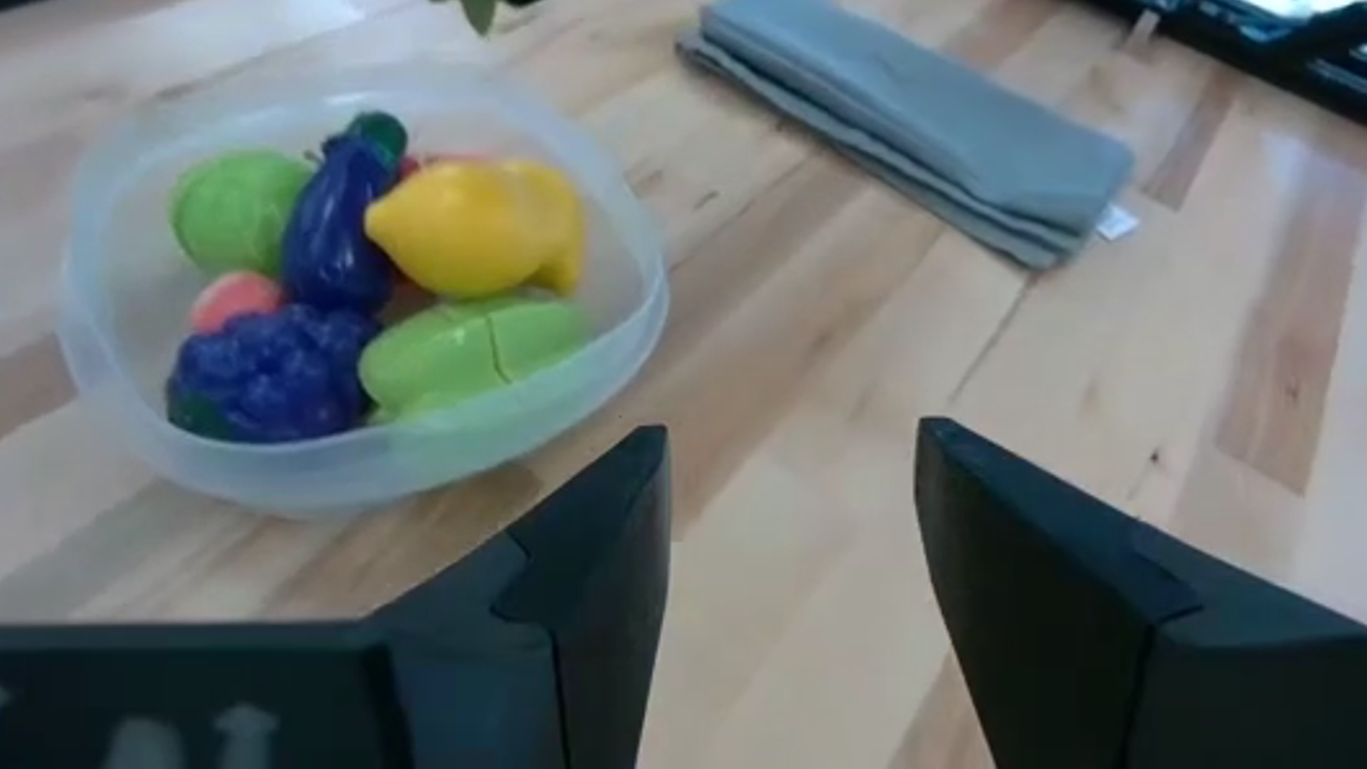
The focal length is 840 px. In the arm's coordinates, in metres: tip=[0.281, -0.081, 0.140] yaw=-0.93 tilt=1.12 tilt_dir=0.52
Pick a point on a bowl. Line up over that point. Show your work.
Bowl: pixel (465, 114)
Where the gripper would land: below the image
Error right in the image ≈ -0.083 m
Error up in the image ≈ 0.227 m
Image right, in the arm's axes = (cos(yaw), sin(yaw)) = (cos(-0.93), sin(-0.93)) = (0.598, -0.802)
Image up, in the arm's axes = (-sin(yaw), cos(yaw)) = (0.802, 0.598)
Move = error right · image right + error up · image up = -0.083 · (0.598, -0.802) + 0.227 · (0.802, 0.598) = (0.132, 0.202) m
Goal = tip + move = (0.281, -0.081) + (0.132, 0.202) = (0.413, 0.121) m
Distance to move = √(0.132² + 0.202²) = 0.241 m
Lined up to begin with (within 0.02 m)? 0.241 ≥ 0.02, so no
